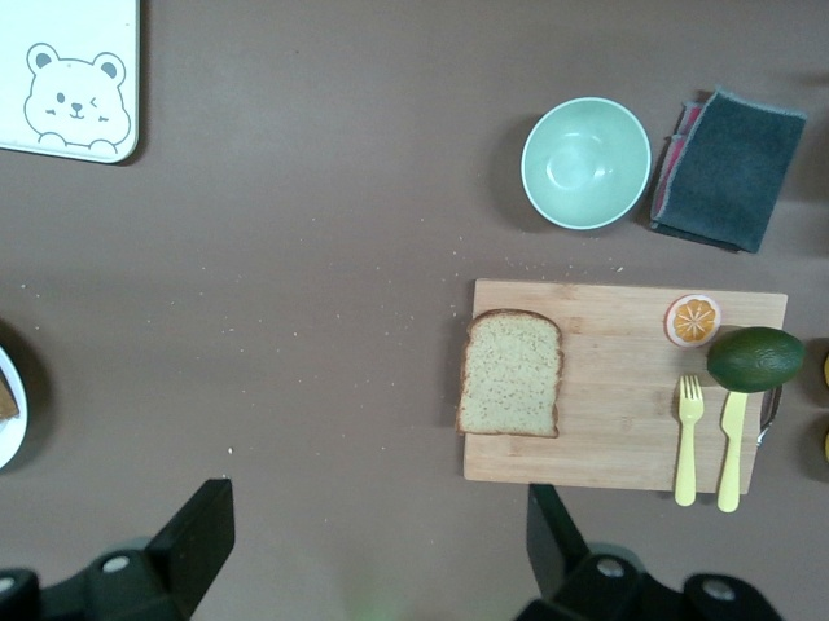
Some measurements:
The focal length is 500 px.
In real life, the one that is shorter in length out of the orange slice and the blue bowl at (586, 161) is the orange slice.
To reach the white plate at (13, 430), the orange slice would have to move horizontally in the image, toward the left.
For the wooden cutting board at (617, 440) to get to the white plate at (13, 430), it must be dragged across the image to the left.
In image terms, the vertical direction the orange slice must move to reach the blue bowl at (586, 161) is up.
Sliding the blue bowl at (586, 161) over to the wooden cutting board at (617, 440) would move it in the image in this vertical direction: down.
